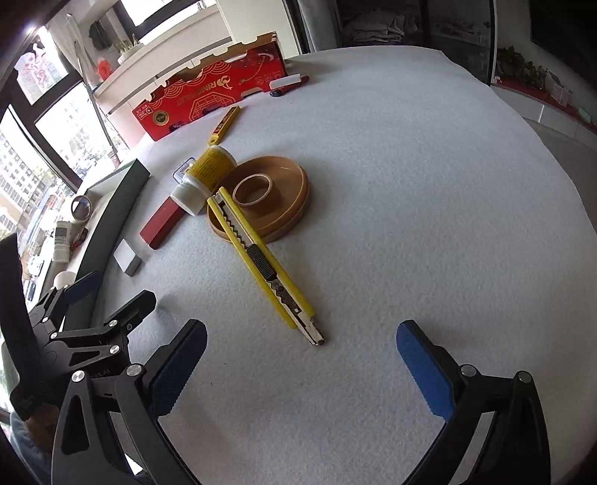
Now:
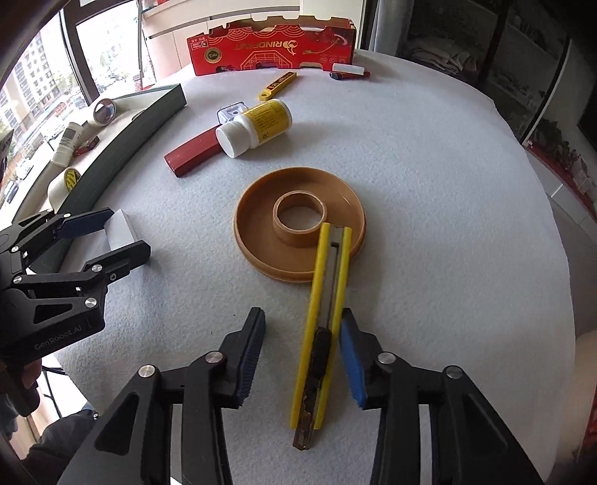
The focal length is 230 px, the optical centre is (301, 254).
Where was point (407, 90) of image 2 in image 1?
[349, 77]
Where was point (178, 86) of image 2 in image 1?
[136, 161]
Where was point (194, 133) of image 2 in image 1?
[159, 203]
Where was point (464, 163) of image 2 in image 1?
[426, 127]
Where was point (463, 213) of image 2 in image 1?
[437, 182]
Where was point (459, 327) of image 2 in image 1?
[462, 312]
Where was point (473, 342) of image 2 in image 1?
[484, 323]
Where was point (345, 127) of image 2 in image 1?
[291, 143]
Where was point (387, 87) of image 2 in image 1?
[329, 83]
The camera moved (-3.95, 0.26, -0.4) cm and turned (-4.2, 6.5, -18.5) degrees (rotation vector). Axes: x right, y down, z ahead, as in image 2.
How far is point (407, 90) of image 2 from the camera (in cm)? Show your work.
Same point in image 1: (349, 77)
Lens distortion: too large to triangulate
Depth ≈ 27.4 cm
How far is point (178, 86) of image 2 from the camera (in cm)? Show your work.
Same point in image 1: (136, 161)
Lens distortion: too large to triangulate
Depth ≈ 20.7 cm
